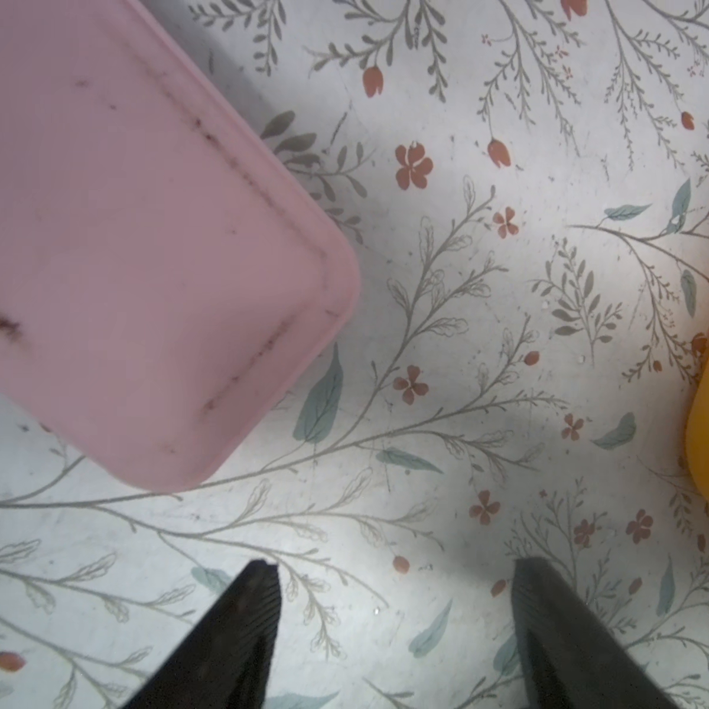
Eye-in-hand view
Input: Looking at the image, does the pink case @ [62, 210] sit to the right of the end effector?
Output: no
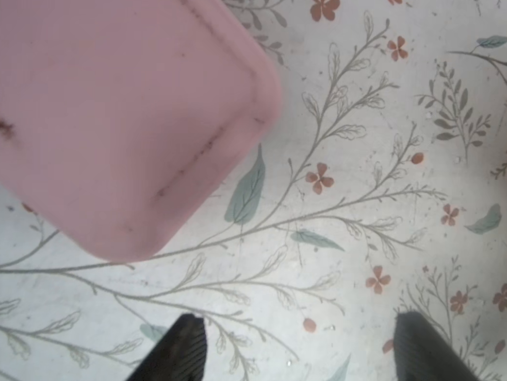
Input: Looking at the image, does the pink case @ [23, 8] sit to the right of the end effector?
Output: no
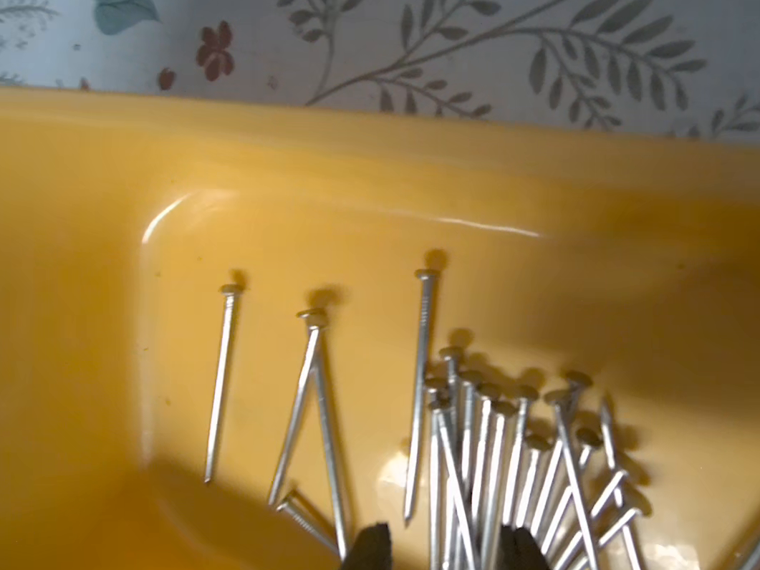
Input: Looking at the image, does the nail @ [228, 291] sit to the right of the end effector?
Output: no
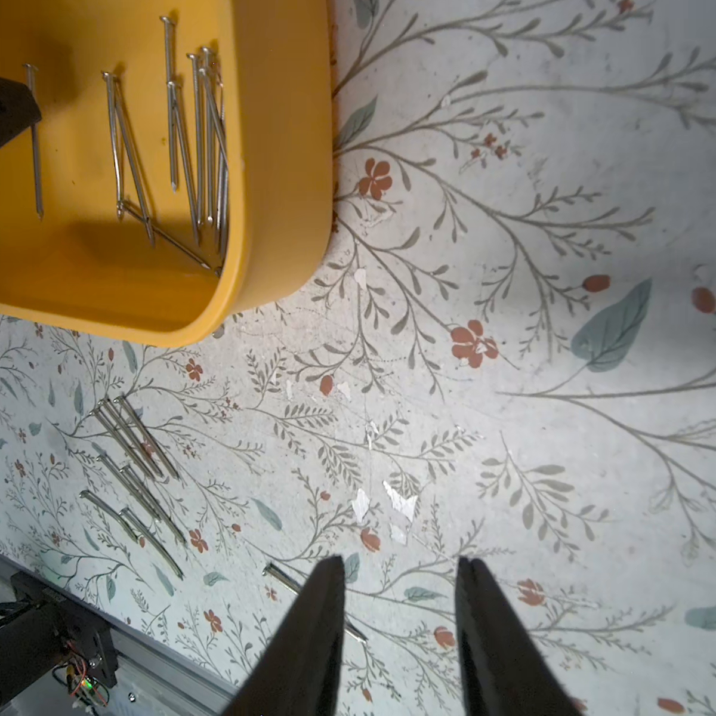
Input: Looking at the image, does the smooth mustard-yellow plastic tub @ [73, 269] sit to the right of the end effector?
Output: no
